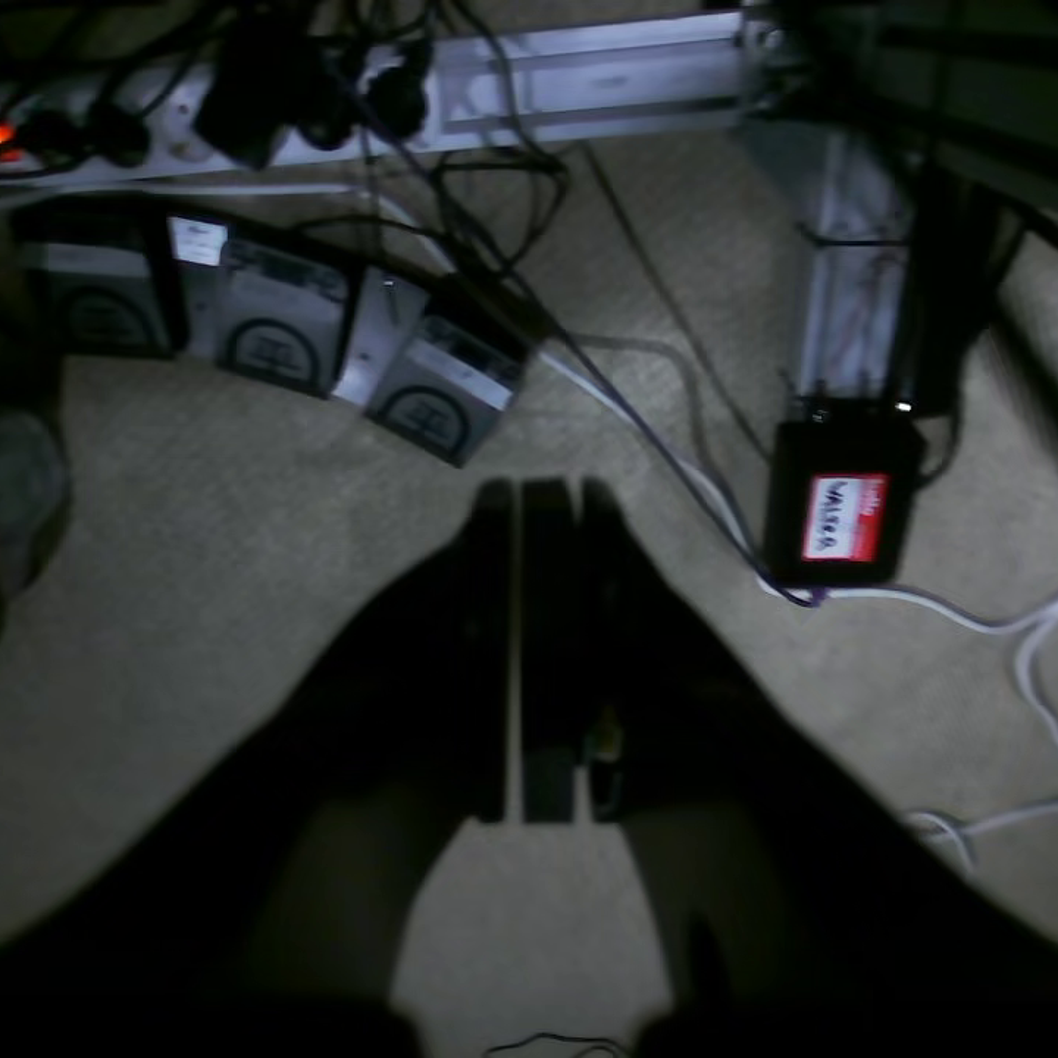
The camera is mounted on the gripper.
(1) Find the true width of the red name tag.
Solution: My estimate is 5.8 cm.
(2) Which is at a greater distance from the camera, the power strip or the red name tag?
Solution: The more distant is the red name tag.
